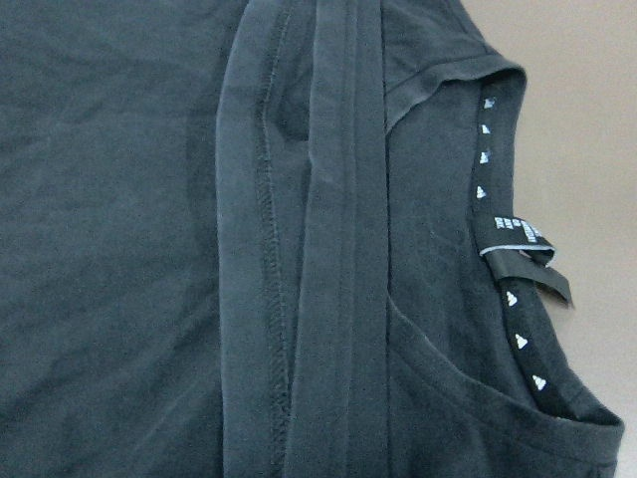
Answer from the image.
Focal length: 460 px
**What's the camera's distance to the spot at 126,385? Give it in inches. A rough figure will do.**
6 inches.

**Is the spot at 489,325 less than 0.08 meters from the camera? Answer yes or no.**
No.

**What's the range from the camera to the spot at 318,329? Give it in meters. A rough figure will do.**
0.17 meters.

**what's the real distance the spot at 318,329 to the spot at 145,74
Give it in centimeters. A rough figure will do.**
14 centimeters.

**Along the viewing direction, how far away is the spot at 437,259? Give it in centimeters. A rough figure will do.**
21 centimeters.

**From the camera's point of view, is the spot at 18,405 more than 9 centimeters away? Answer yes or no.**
Yes.

